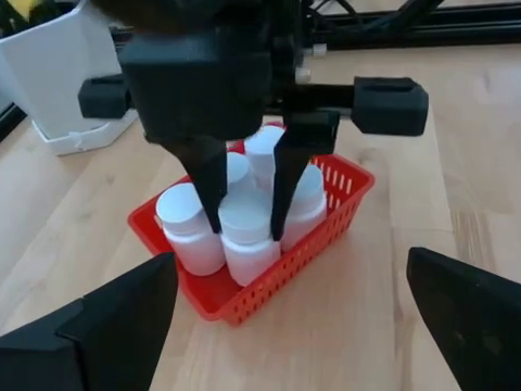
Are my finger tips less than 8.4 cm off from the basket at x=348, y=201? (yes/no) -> No.
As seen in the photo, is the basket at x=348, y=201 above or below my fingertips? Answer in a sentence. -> The basket at x=348, y=201 appears above the fingertips in the photo.
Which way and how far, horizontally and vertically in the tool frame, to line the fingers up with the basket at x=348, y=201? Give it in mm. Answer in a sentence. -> To center the basket at x=348, y=201 on the tool axis, the gripper moves 51 mm to the right and 28 mm down.
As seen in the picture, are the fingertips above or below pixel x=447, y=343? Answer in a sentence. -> In the picture, the fingertips are above pixel x=447, y=343.
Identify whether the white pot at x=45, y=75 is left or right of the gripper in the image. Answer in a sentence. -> Aligning the TCP with the white pot at x=45, y=75 requires a shift to the left.
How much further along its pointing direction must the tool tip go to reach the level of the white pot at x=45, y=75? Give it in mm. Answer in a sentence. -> The gripper's remaining advance to be level with the white pot at x=45, y=75 is 272 mm.
